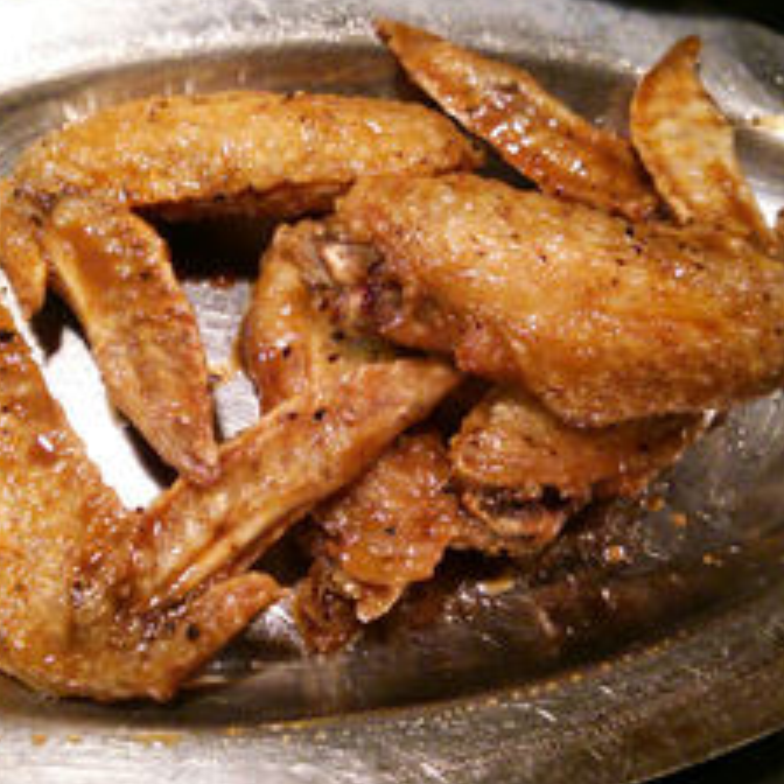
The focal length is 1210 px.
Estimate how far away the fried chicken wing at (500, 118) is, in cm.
27.7
